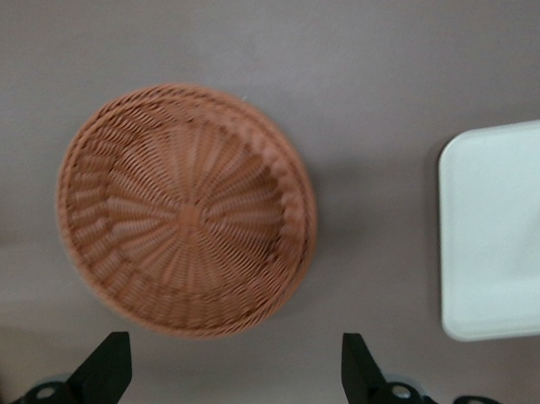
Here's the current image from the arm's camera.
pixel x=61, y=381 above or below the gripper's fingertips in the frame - Below
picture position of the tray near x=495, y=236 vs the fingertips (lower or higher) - Higher
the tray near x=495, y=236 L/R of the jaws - Right
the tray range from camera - 431 mm
